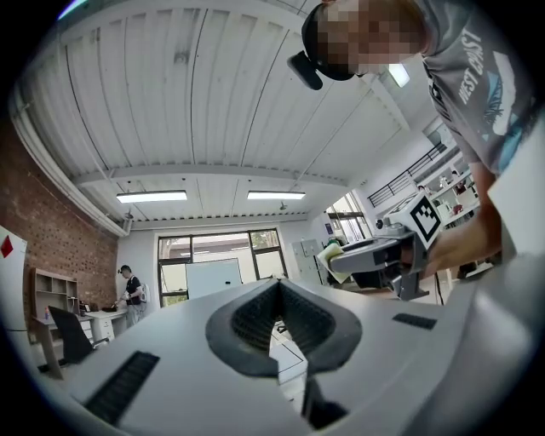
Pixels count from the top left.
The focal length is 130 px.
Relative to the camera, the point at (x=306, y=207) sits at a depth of 4.30 m.
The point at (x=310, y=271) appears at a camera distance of 3.35 m.
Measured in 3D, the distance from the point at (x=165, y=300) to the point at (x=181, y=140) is 3.72 m.
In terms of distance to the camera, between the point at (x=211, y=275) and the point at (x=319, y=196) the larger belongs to the point at (x=319, y=196).
